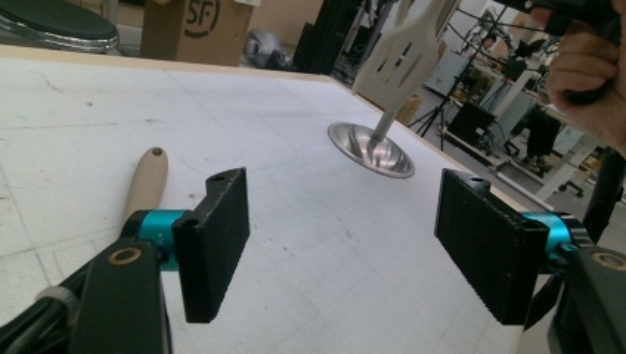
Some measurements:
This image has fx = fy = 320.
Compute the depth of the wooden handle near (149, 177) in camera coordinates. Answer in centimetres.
approximately 23.8 centimetres
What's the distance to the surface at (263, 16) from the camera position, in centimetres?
approximately 288.5 centimetres
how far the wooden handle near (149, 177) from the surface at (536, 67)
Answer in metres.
approximately 3.603 metres
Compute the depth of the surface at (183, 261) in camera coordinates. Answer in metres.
approximately 0.069 metres
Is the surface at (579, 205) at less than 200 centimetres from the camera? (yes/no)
no
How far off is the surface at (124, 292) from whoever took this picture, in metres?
approximately 0.053 metres
